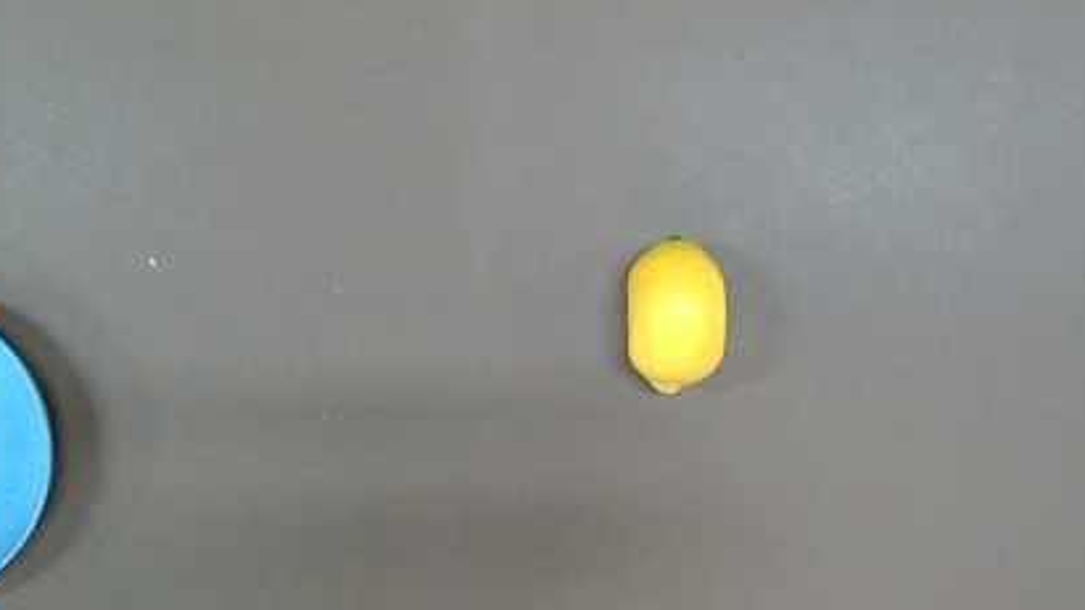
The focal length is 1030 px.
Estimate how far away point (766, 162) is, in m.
0.630
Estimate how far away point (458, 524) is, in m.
0.651
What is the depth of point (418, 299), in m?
0.638
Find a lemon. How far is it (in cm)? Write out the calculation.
Location: (677, 294)
Edge pixels: (677, 238), (677, 389)
Size in the image = 389 − 238 = 151 px
True size ≈ 8.7 cm
Depth = focal length × true size / size in the image = 1030 × 8.7 / 151 = 59.3 cm
